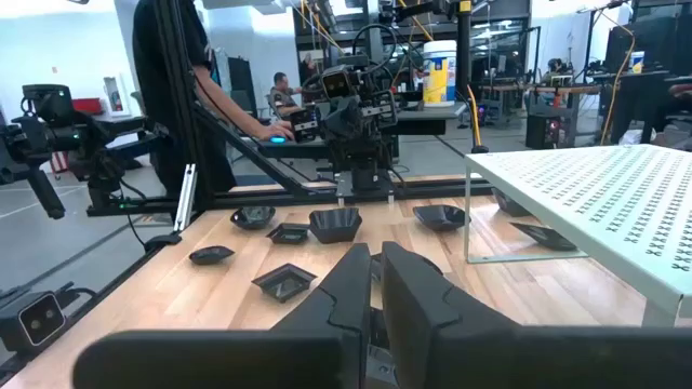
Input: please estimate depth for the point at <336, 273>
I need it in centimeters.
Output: 8.0 centimeters
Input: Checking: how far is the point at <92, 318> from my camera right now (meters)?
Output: 0.420 meters
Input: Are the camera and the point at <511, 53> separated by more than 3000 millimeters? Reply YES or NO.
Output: YES
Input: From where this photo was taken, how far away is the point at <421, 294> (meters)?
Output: 0.073 meters
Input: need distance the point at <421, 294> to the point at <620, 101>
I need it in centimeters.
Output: 480.0 centimeters
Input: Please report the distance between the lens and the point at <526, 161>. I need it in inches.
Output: 15.6 inches
